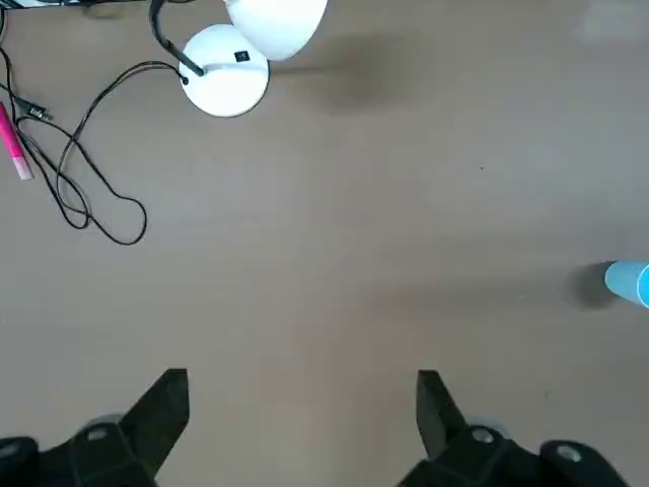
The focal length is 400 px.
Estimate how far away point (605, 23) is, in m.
0.610
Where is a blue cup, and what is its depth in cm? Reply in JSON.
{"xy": [627, 276], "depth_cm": 59.1}
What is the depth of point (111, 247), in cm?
64.6
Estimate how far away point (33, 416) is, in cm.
67.3
